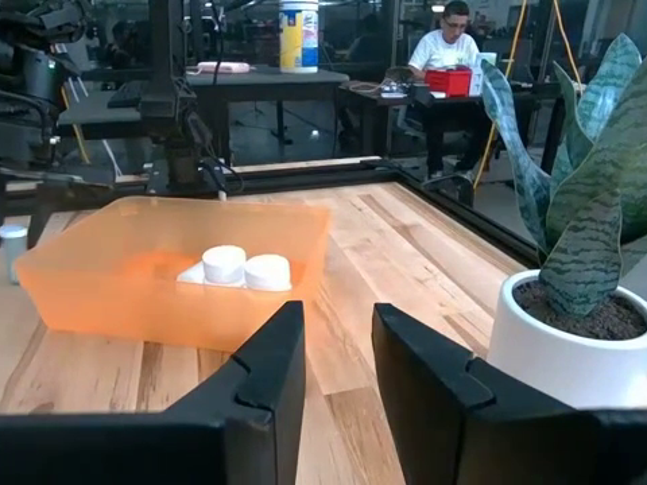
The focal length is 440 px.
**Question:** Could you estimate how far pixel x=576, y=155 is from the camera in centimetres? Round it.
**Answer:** around 27 centimetres

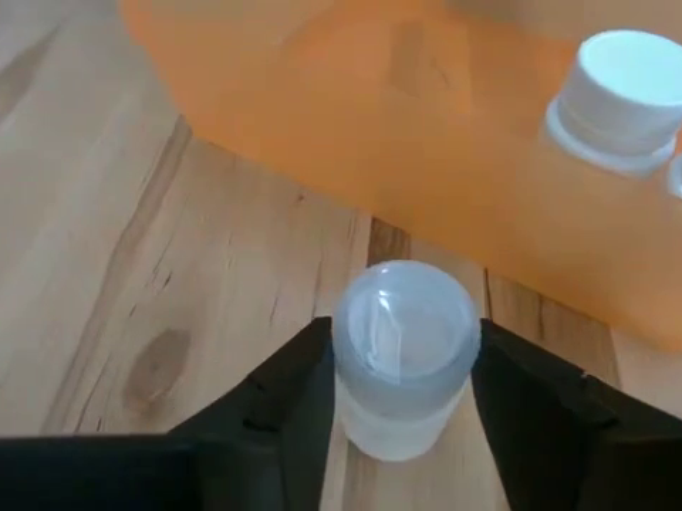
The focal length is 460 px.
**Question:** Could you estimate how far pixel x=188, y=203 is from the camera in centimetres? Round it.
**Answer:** around 20 centimetres

